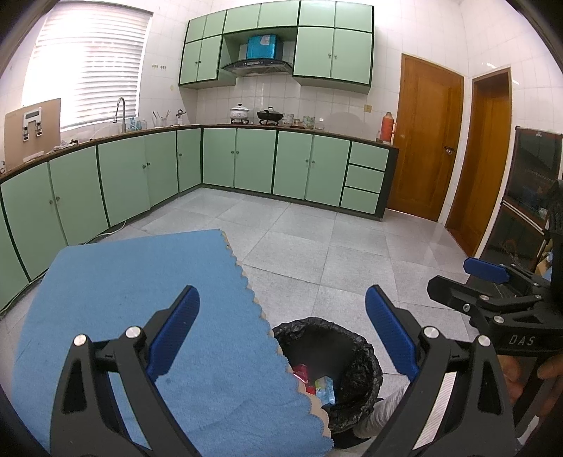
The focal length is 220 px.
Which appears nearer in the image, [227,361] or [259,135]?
[227,361]

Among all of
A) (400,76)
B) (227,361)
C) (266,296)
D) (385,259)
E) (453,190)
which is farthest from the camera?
(453,190)

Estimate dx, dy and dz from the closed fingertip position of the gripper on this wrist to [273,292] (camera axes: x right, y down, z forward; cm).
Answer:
(-5.3, 28.8, 97.1)

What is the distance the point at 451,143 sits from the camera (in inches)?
74.29

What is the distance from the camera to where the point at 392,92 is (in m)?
1.907

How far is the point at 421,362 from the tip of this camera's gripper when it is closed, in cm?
9.1

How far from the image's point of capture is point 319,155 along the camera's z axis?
1.982 metres

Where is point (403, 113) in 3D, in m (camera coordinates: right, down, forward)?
(1.383, -1.364, 1.964)

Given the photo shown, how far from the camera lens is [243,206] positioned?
210.1cm

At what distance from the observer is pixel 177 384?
0.208m

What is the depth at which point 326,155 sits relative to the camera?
196.0cm

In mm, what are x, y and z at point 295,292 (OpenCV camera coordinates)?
(62, 328, 1118)

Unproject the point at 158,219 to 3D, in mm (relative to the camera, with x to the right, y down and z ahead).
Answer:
(-1106, -95, 1672)

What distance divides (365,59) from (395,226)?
1.745 metres

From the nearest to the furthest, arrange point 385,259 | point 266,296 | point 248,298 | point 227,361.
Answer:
point 227,361 < point 248,298 < point 266,296 < point 385,259

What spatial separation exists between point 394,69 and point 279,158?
1.806 m

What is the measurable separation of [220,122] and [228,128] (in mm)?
703

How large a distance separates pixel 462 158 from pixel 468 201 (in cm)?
52.3

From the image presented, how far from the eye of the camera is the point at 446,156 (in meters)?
1.991

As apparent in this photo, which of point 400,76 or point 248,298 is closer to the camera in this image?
point 248,298

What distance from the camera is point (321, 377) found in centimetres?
57.8

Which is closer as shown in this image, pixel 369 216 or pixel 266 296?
pixel 266 296

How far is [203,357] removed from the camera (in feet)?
0.839

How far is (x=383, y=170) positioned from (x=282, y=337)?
1.837 m

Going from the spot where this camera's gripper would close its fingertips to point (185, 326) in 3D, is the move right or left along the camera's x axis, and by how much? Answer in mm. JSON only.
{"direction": "left", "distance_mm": 47}

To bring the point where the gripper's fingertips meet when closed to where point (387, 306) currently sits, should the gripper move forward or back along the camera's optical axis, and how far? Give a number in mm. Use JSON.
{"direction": "back", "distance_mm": 43}

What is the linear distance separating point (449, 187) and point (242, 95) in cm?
291.4
